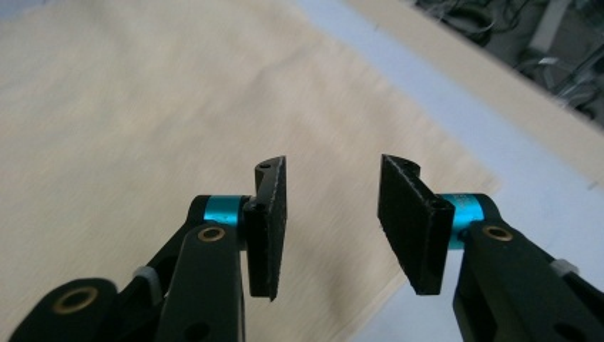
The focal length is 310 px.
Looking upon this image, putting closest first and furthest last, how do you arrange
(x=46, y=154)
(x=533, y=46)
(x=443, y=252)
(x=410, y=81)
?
1. (x=443, y=252)
2. (x=46, y=154)
3. (x=410, y=81)
4. (x=533, y=46)

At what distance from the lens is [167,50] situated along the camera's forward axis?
24.5 cm

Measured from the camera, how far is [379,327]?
16.0 cm

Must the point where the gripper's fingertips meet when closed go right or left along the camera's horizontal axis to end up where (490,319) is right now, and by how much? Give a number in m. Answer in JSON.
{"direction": "right", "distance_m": 0.031}

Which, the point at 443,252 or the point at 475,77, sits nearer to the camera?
the point at 443,252

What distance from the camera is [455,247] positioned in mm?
77

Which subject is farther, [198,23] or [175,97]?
[198,23]

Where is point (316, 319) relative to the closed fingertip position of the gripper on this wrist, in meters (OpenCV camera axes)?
(-0.001, 0.071, 0.048)

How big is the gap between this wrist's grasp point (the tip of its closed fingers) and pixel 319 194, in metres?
0.081

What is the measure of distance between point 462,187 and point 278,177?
0.156 meters

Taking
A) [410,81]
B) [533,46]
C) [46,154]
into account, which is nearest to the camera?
[46,154]

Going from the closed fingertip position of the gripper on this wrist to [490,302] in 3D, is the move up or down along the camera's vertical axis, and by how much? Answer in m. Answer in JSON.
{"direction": "down", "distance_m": 0.018}

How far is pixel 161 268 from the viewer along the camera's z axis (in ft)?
0.223

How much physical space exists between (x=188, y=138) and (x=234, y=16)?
13.0 centimetres

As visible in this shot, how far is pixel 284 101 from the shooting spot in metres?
0.226

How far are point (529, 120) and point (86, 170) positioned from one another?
0.319 metres

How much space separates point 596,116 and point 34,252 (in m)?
1.420

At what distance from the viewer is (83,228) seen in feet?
0.574

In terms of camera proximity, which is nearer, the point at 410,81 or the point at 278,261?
the point at 278,261

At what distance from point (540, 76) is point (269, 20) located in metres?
1.245

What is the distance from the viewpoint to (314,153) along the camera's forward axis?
0.679 feet

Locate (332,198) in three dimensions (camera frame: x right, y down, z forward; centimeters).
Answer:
(1.9, 1.7, 19.3)

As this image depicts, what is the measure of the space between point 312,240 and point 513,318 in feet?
0.438

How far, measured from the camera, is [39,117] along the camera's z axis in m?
0.209

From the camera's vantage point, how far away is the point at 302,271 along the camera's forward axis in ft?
0.561

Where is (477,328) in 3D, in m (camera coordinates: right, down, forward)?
(0.038, 0.034, 0.066)

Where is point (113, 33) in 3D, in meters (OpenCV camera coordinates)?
(-0.154, -0.112, 0.251)
